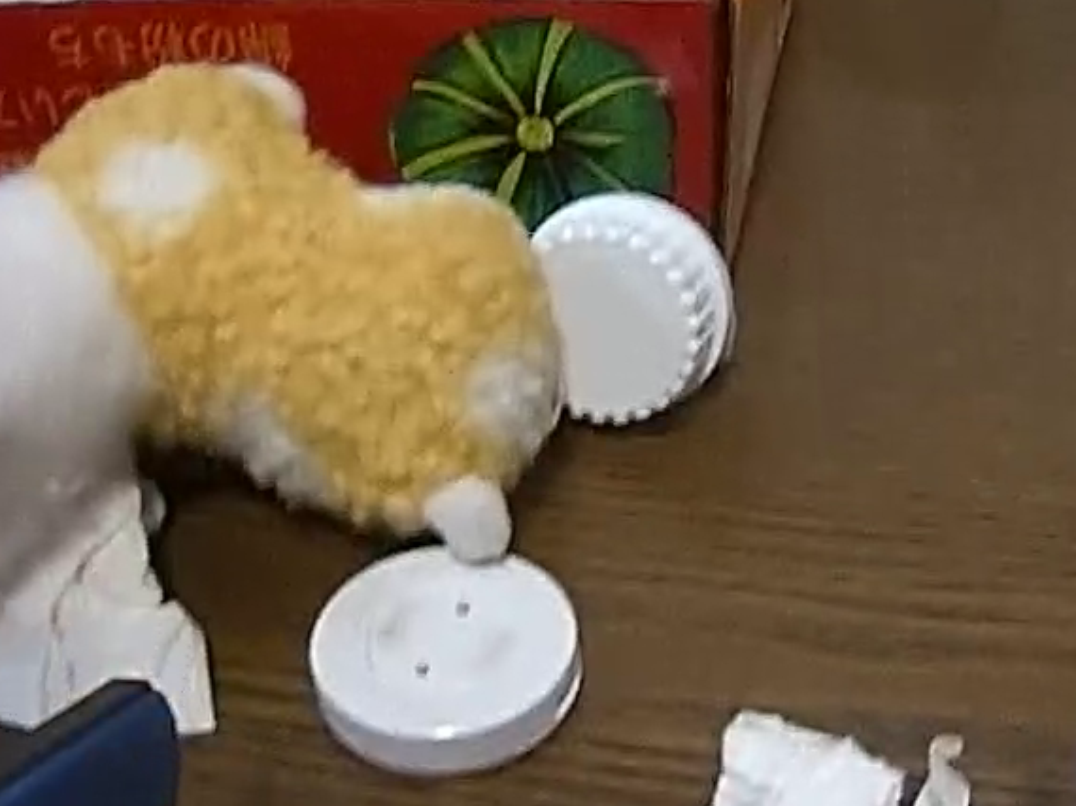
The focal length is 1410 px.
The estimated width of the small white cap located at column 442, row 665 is 1.6 inches.
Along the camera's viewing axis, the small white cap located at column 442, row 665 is 8.0 inches out.
